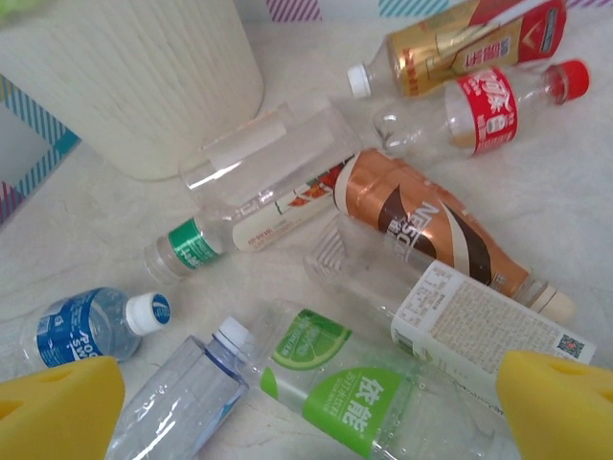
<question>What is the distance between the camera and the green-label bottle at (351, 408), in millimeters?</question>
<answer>192 millimeters</answer>
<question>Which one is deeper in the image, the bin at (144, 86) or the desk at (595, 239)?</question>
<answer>the bin</answer>
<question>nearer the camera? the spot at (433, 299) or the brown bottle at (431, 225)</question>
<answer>the spot at (433, 299)</answer>
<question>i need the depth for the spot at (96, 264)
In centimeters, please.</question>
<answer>39.5 centimeters</answer>
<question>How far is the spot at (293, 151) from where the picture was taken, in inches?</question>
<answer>12.0 inches</answer>
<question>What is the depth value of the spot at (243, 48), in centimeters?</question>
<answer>40.9 centimeters</answer>
